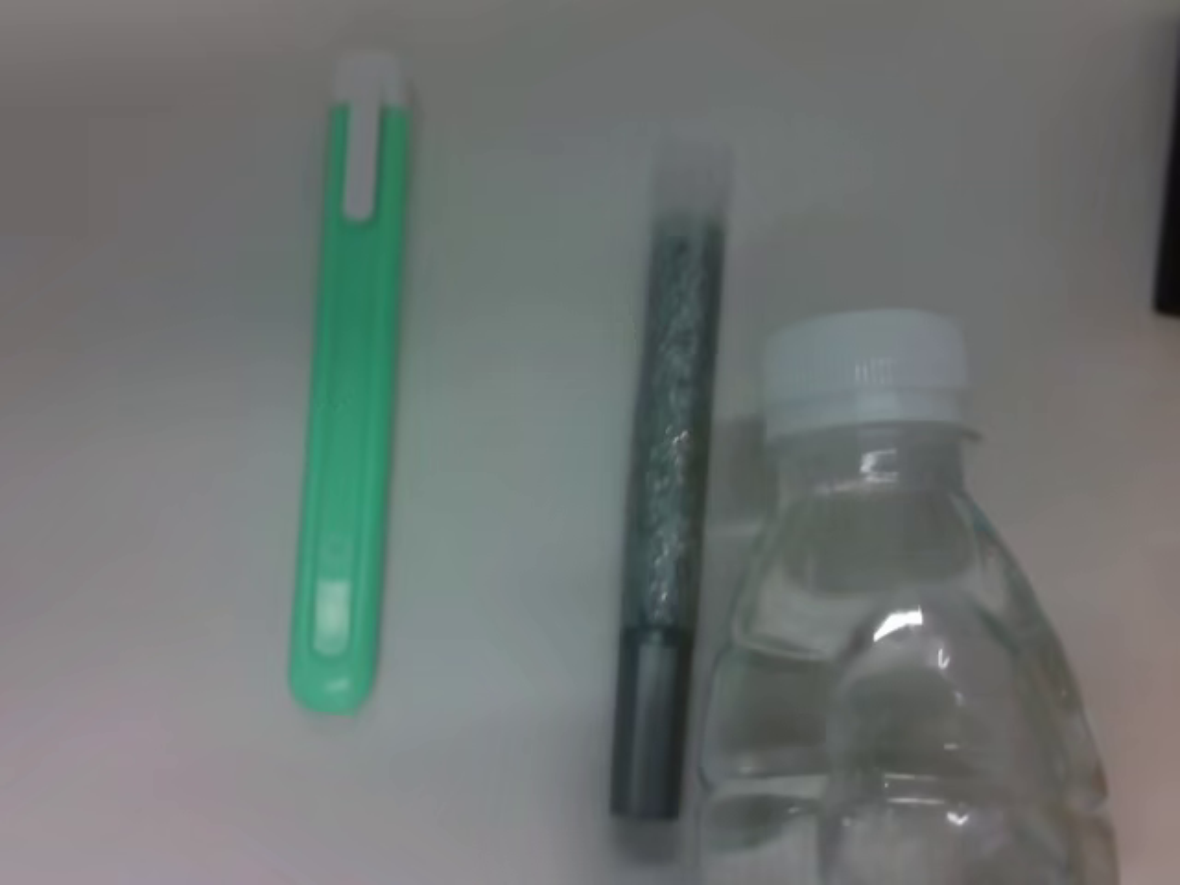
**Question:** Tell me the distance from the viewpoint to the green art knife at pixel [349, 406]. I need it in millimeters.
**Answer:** 216

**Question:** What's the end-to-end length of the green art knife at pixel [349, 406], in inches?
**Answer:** 5.3

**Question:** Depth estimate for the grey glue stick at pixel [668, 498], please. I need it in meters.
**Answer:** 0.214

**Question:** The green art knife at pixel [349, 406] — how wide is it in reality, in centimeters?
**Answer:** 1.7

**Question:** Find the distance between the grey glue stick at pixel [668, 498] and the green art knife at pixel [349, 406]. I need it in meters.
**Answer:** 0.064

